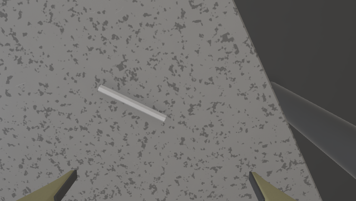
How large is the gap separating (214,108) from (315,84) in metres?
0.934

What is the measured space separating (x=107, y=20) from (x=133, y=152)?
151 millimetres

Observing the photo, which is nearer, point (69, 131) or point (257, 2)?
point (69, 131)

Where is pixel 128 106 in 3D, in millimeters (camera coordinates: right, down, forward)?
(-56, 7, 283)

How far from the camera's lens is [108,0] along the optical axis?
0.254 m

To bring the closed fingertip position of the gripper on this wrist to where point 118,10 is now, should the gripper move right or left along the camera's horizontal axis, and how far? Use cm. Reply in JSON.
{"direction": "left", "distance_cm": 5.3}

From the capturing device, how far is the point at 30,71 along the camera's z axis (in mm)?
274

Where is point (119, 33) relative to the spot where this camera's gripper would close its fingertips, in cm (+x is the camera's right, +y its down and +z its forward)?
(-5.3, -11.1, 12.6)

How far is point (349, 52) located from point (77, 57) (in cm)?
110.0

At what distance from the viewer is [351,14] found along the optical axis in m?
0.972

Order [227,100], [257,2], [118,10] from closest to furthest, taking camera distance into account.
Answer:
1. [118,10]
2. [227,100]
3. [257,2]

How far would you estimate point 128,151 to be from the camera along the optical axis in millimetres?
298

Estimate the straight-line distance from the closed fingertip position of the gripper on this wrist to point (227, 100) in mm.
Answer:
162

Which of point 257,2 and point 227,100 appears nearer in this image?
point 227,100

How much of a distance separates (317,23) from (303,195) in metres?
0.882

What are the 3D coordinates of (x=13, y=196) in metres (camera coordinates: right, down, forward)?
(-0.208, 0.120, 0.316)

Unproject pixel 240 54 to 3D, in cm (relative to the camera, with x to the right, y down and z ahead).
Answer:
(6.7, -4.8, 26.7)

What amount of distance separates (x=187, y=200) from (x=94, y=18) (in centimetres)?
23.8

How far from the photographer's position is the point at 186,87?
0.909 ft

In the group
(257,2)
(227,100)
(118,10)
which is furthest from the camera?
(257,2)

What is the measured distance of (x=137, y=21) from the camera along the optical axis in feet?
0.851

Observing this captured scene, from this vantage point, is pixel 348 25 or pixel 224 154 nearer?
pixel 224 154

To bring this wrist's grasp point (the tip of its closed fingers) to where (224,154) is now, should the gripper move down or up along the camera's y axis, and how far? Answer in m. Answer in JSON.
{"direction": "down", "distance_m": 0.024}

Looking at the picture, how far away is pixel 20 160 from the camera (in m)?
0.303

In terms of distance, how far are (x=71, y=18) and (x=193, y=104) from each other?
157mm

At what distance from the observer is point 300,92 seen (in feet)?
3.461

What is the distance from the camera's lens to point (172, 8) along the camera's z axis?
25.6 cm
